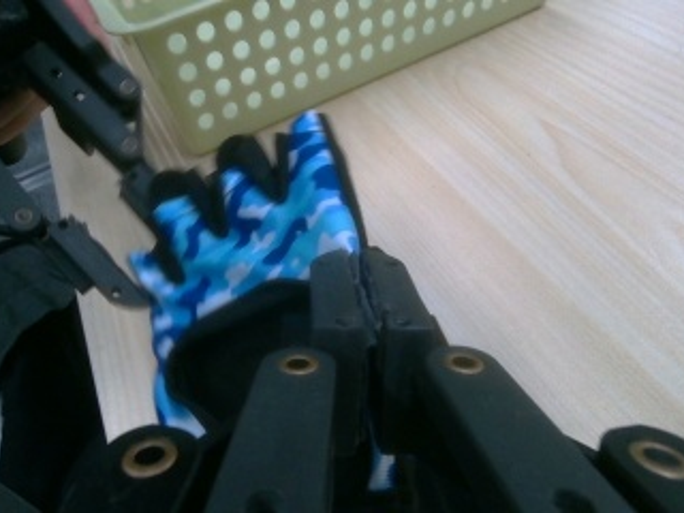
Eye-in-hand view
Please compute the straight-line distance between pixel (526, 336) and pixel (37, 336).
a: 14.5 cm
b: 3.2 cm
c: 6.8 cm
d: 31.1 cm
d: 31.1 cm
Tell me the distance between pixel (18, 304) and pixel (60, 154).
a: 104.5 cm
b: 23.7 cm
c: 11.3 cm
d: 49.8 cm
c: 11.3 cm
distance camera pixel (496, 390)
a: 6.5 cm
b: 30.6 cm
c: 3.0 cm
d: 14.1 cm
a: 6.5 cm
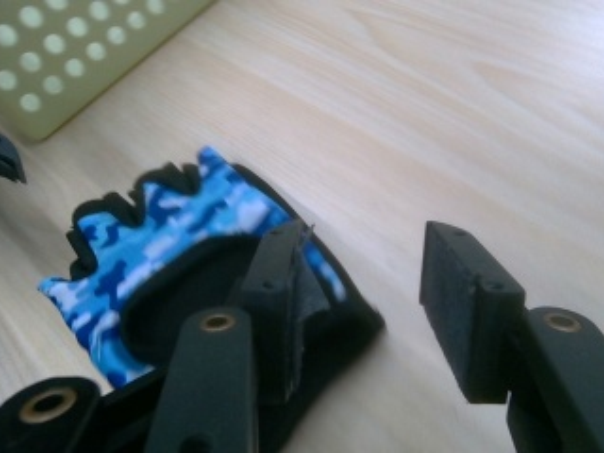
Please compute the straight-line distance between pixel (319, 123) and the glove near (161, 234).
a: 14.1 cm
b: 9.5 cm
b: 9.5 cm
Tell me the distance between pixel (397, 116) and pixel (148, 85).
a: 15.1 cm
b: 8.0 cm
a: 15.1 cm
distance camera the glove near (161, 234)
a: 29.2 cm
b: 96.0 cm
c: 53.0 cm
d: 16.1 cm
d: 16.1 cm
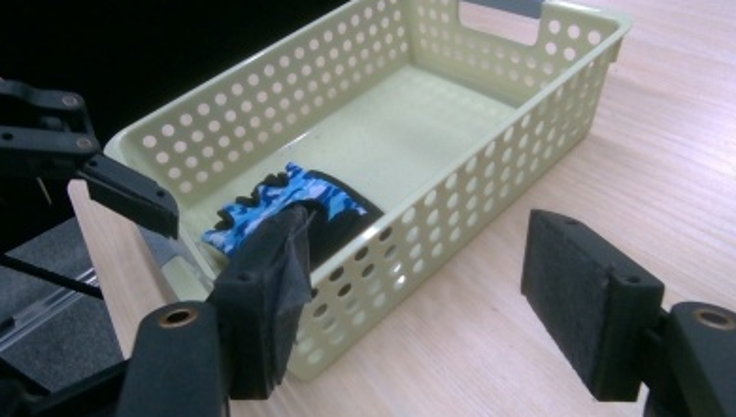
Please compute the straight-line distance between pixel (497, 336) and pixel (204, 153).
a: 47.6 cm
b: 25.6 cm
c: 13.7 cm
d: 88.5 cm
b: 25.6 cm
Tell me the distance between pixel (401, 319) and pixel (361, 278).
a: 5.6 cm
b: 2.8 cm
a: 5.6 cm
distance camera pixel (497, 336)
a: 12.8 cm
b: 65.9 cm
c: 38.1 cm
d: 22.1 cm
d: 22.1 cm
